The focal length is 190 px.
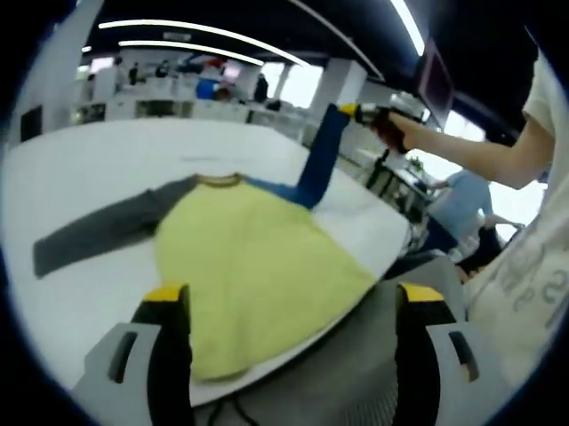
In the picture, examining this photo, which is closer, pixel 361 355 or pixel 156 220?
pixel 361 355

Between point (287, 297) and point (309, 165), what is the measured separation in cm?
34.8

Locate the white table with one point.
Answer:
[106, 164]

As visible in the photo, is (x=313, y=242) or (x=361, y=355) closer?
(x=361, y=355)

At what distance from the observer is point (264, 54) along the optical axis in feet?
17.773

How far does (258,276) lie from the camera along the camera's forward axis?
27.3 cm

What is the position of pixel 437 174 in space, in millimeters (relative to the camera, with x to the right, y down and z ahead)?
(3324, -743, 3326)

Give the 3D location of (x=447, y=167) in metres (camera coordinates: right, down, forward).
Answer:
(3.543, -0.904, 3.154)

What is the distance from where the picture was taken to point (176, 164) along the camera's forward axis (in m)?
0.459

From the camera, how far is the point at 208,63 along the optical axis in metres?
5.933

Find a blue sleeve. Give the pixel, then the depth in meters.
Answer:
(319,164), 0.487 meters

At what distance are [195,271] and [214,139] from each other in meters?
0.657

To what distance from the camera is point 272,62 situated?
630.3 cm

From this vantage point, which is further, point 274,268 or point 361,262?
point 361,262

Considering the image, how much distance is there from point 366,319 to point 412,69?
15.070 ft

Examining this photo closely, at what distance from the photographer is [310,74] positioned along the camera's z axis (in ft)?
17.875

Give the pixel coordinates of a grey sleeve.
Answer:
(103, 229)

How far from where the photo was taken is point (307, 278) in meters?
0.302

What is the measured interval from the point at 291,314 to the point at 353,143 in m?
5.520

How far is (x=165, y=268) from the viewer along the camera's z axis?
216 millimetres
